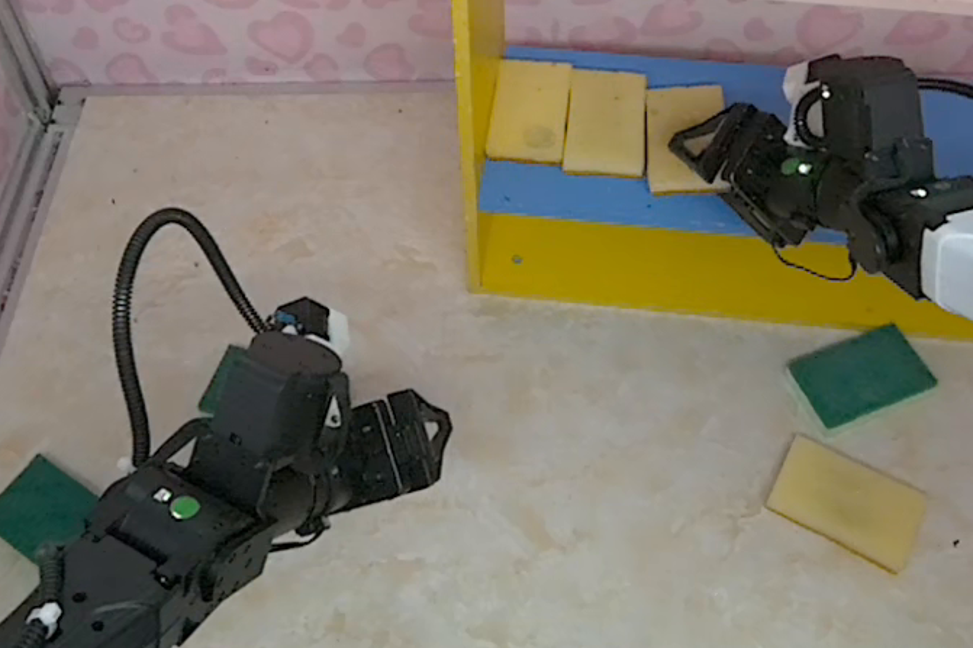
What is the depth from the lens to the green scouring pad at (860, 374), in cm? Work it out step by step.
Actual size ≈ 11.5 cm
Opposite edges: (803, 396), (916, 351)
Apparent size = √((916 − 803)² + (396 − 351)²) = 122 px
Focal length ≈ 1090 px
Depth = focal length × actual size / apparent size = 1090 × 11.5 / 122 = 102.7 cm
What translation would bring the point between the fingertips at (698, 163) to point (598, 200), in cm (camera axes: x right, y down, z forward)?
-8.4, 3.3, 2.3
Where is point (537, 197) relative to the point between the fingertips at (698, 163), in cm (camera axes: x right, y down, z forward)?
-13.8, 3.0, 1.6
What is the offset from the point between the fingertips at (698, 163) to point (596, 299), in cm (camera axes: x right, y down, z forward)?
-7.9, 12.8, 9.4
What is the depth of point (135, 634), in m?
0.53
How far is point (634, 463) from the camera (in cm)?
95.1
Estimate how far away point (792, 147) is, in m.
0.84
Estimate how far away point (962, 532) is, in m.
0.90
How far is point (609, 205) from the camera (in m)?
0.94
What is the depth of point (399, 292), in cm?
106.4
